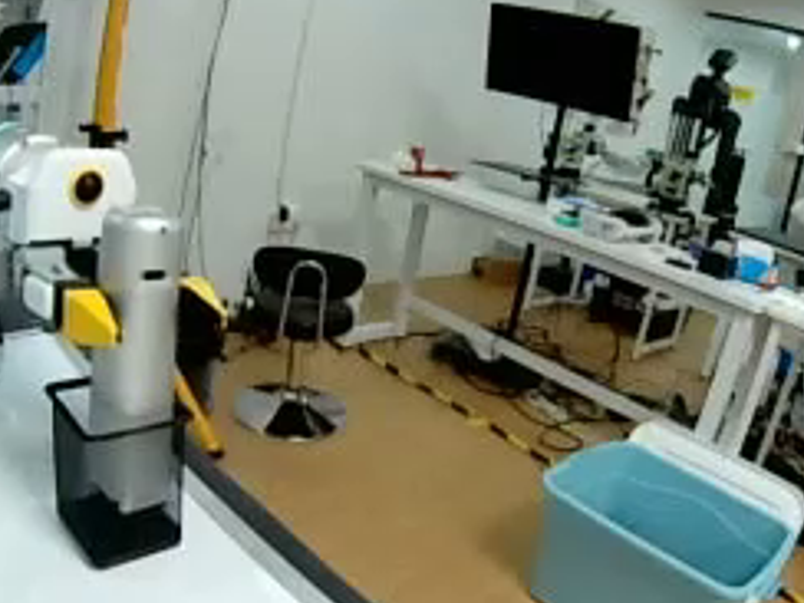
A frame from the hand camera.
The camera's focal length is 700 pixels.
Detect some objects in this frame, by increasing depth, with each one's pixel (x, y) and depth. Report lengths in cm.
- black mesh pen holder: [116, 492]; 36.9 cm
- black chair: [298, 294]; 188.3 cm
- black monitor: [581, 64]; 233.6 cm

